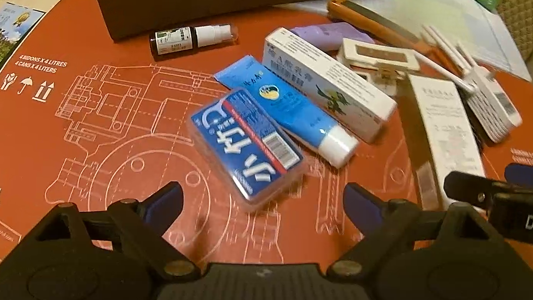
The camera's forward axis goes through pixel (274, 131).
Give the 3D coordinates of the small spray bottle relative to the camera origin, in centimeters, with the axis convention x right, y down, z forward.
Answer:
-9.5, -7.1, 26.0
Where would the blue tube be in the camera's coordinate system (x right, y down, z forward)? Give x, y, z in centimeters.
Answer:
3.5, 0.6, 22.3
